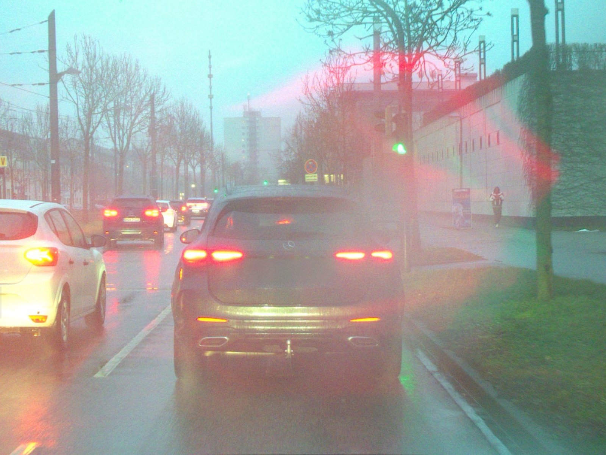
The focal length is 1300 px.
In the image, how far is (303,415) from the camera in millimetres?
9489

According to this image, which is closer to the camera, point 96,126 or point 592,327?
point 592,327

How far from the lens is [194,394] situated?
9.50 metres

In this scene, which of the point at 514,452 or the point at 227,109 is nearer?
the point at 514,452

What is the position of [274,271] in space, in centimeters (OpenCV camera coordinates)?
(-21, 32, 959)

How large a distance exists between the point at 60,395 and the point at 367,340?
11.7 ft

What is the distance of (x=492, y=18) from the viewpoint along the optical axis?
92.9 feet

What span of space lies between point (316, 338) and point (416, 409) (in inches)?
35.2

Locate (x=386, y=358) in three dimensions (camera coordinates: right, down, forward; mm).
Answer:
(613, 957, 9517)

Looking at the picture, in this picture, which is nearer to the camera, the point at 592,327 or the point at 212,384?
the point at 212,384

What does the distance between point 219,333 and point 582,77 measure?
4056 centimetres

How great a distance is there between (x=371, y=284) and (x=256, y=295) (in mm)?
851

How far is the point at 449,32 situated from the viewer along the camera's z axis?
29.7m

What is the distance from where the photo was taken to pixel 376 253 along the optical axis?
31.5ft

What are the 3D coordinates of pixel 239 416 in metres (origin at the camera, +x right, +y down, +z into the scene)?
(-0.46, 1.38, 9.55)

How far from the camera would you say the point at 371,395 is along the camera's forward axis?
9.53m

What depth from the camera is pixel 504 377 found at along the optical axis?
993 centimetres

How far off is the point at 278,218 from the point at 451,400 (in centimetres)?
185

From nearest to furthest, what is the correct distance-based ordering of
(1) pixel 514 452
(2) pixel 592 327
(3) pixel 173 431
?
(1) pixel 514 452
(3) pixel 173 431
(2) pixel 592 327

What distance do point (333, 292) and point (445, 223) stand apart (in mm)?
969

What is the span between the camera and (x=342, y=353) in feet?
31.4

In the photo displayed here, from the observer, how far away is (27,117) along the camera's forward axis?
51.8 m

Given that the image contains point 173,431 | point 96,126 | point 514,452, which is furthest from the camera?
point 96,126
